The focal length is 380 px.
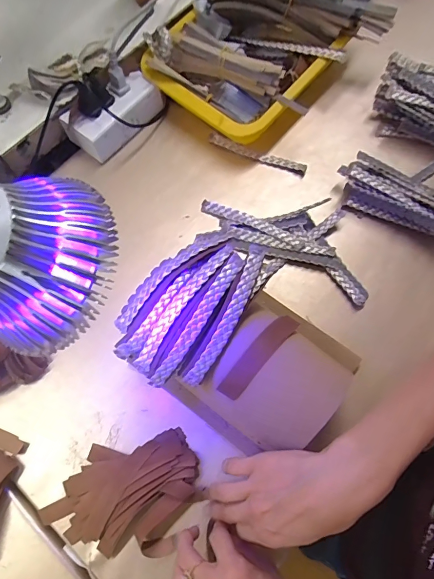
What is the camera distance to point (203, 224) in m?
0.495

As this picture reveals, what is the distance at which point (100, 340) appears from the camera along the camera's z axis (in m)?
0.444

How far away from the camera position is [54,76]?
52.3cm

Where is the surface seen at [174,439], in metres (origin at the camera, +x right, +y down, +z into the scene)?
(-0.046, 0.163, 0.388)

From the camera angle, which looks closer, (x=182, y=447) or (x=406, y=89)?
(x=182, y=447)

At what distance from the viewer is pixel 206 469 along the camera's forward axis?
38.0 cm

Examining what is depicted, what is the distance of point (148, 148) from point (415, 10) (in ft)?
1.440

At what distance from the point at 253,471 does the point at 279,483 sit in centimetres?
2.7

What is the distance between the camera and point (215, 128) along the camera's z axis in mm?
519

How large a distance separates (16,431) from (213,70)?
0.504 m

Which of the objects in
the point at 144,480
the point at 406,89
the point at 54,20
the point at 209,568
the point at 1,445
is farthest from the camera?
the point at 54,20

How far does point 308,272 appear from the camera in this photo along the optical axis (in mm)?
465

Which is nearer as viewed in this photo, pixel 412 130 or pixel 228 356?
pixel 228 356

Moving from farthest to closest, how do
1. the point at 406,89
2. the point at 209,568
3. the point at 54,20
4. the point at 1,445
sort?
the point at 54,20
the point at 406,89
the point at 1,445
the point at 209,568

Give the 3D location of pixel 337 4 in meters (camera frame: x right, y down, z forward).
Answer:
(0.144, -0.336, 0.523)

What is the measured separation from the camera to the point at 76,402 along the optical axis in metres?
0.412

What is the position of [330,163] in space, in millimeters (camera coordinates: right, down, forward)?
(146, -157, 528)

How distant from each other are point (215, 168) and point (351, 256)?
8.26 inches

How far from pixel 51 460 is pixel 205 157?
1.377ft

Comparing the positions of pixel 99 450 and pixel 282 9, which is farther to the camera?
pixel 282 9

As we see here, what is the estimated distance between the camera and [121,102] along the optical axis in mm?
529

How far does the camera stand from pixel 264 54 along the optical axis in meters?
0.581

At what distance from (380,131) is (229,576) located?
21.17 inches
